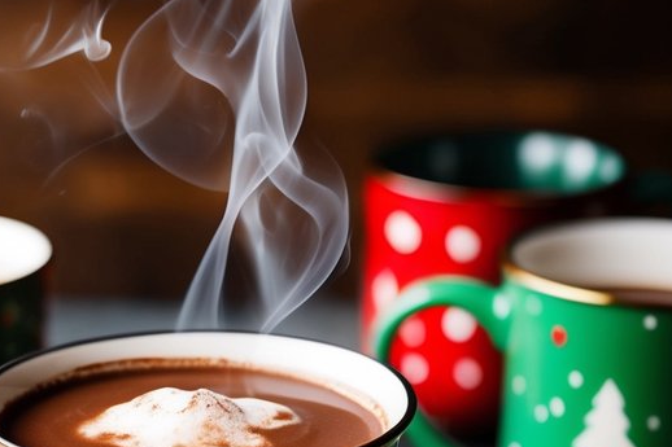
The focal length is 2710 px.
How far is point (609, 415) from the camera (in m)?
0.667
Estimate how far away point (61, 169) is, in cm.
97.4
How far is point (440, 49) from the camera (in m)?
0.919
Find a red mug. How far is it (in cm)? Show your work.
Position in the image: (474, 237)
Edge pixels: (383, 358), (568, 136)
Span in the image = sqrt((568 - 383)^2 + (358 - 136)^2) = 289 px
True span: about 8.4 cm
Distance = focal length * true span / span in the image = 2710 * 8.4 / 289 = 78.8 cm
